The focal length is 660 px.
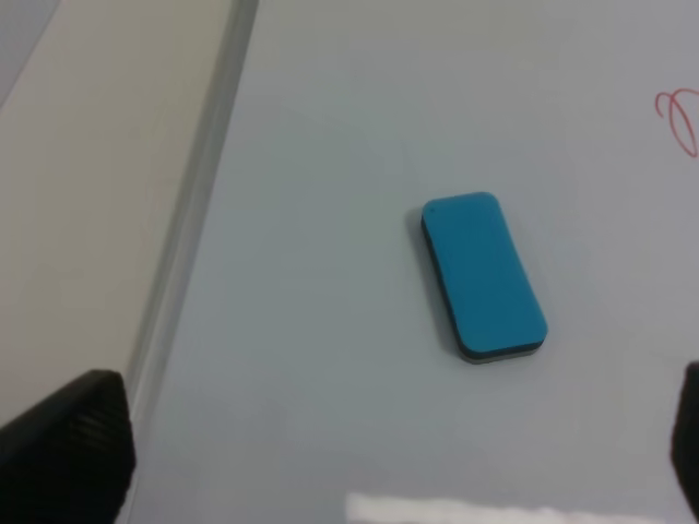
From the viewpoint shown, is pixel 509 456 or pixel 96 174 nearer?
pixel 509 456

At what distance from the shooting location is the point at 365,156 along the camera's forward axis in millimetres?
463

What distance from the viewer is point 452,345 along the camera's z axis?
1.285 ft

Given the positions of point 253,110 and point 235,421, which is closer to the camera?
point 235,421

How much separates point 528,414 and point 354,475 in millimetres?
102

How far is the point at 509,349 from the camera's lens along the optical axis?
0.378 m

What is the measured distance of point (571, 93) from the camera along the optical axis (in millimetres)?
484

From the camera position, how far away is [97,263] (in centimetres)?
43.4

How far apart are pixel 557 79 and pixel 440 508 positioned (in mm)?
316

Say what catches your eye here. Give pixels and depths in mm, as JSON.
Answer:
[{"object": "eraser", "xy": [481, 274], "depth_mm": 396}, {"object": "notes", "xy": [677, 119], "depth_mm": 470}]

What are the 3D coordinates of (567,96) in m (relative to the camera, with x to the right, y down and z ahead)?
(0.158, -0.117, 0.482)

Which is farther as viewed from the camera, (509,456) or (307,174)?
(307,174)

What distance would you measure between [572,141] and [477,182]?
0.076 m

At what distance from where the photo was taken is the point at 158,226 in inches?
17.55

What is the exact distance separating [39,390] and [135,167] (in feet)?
0.539

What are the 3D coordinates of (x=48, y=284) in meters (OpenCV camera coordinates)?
(-0.191, 0.017, 0.428)

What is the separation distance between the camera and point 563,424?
0.367 meters

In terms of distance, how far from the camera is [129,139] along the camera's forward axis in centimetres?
48.4
